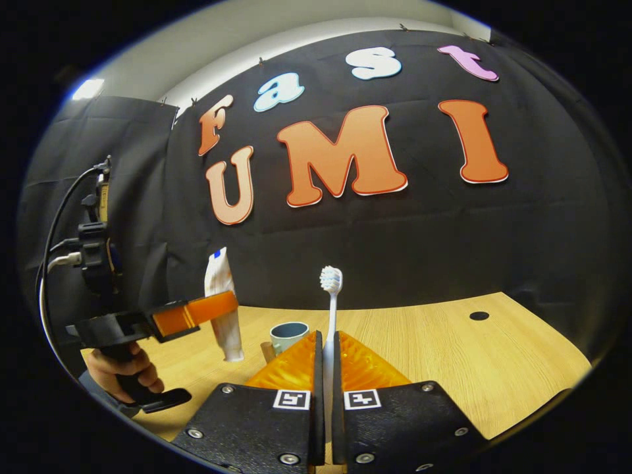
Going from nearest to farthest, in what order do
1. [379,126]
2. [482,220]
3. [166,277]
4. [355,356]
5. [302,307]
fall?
[355,356]
[482,220]
[379,126]
[302,307]
[166,277]

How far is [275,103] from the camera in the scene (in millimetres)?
640

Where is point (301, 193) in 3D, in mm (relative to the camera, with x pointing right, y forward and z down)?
(-44, 636, -153)

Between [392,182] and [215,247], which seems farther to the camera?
[215,247]

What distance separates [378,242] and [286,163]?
1.335ft

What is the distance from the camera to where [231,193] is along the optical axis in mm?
773

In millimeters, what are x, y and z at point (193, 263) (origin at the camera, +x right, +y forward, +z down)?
(-586, 874, 139)

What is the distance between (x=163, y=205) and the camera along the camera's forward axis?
85.6 cm

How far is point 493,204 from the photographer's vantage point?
40.5 centimetres

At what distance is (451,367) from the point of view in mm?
240

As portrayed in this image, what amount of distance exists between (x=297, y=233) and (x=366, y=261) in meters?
0.241

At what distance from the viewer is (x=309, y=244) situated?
0.665 m

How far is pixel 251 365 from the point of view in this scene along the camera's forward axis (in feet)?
1.121

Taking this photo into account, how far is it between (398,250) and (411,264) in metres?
0.062

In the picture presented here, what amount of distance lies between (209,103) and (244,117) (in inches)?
15.79

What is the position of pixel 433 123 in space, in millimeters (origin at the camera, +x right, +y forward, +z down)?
(317, 433, -360)

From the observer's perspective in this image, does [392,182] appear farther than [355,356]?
Yes

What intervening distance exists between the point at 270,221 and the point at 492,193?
69.7 centimetres

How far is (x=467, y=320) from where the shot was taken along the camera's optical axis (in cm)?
37.8

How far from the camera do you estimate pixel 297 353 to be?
0.110m

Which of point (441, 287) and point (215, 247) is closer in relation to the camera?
point (441, 287)

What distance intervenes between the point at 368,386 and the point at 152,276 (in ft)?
3.539

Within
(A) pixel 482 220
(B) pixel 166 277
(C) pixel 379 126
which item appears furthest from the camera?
(B) pixel 166 277
